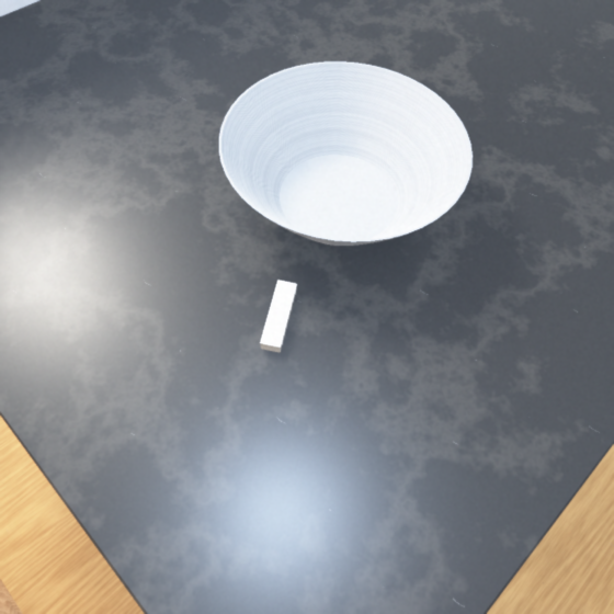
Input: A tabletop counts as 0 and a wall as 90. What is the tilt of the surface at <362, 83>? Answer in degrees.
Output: 56
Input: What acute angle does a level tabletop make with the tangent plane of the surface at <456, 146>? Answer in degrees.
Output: 57
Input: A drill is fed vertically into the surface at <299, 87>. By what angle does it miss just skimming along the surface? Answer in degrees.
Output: 34
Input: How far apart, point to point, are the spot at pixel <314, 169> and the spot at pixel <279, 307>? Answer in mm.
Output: 180
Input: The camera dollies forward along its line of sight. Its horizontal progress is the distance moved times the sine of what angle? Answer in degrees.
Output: 31
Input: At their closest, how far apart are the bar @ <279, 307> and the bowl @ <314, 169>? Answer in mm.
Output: 42
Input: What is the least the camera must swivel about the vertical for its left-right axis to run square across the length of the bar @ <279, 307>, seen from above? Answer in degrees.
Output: 8
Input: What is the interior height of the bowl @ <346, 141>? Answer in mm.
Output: 74
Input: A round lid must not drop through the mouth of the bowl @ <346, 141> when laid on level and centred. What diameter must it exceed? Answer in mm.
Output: 228
